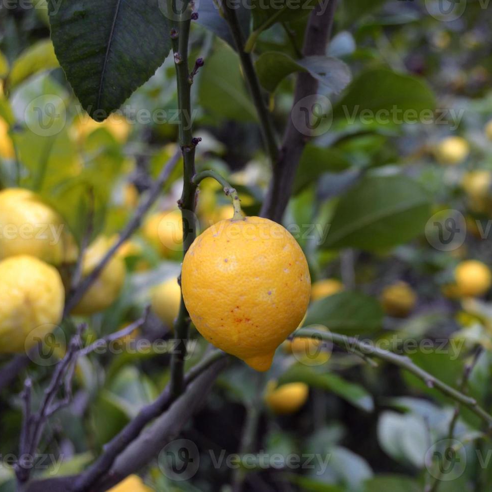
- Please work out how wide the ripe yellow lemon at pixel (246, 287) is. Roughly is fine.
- 3 inches.
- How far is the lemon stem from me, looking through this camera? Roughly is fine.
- 17 inches.
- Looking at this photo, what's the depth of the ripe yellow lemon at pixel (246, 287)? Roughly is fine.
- 17 inches.
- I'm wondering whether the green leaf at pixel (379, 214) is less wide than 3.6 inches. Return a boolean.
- True
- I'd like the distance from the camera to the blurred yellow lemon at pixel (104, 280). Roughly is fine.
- 26 inches.
